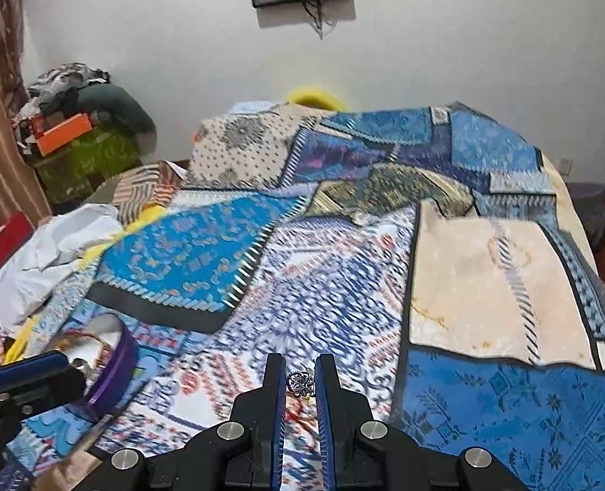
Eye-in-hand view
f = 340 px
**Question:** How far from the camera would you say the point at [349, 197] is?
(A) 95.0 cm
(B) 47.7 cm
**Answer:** B

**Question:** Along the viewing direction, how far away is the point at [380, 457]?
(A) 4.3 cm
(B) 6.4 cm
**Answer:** B

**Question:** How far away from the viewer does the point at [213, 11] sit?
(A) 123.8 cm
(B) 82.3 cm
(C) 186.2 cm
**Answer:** A

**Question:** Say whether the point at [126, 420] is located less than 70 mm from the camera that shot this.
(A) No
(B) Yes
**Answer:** A

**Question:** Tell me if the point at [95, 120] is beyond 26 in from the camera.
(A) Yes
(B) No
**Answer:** A

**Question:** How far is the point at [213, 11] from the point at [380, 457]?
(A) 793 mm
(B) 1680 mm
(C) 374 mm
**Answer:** B

